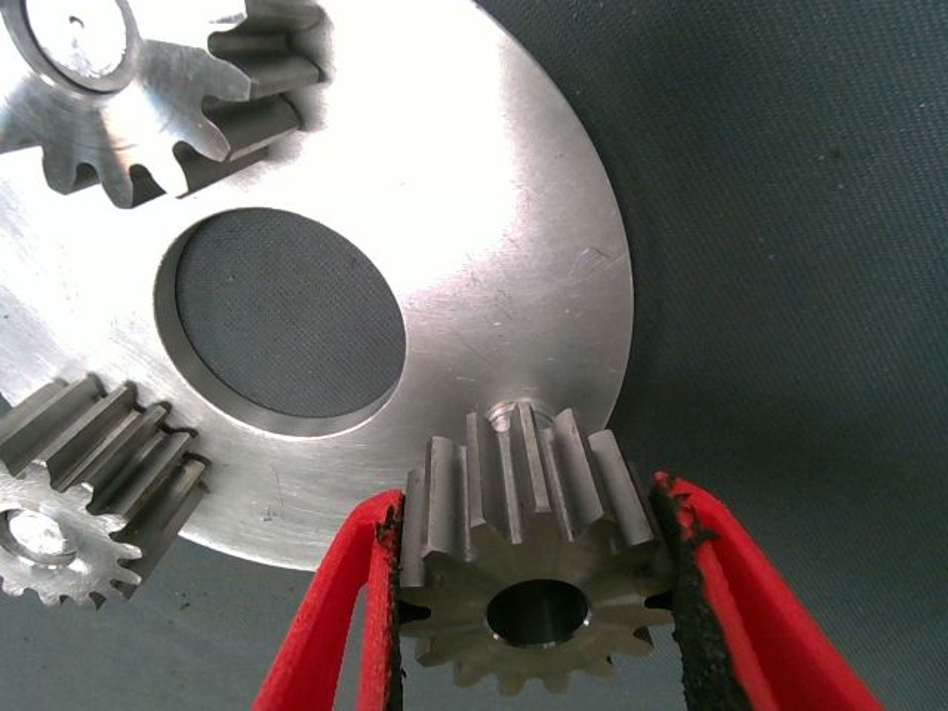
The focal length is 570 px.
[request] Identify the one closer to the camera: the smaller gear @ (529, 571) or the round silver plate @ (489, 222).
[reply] The smaller gear.
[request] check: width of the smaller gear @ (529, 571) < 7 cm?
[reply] Yep.
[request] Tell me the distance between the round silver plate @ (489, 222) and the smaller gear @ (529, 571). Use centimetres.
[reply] About 5.8 cm.
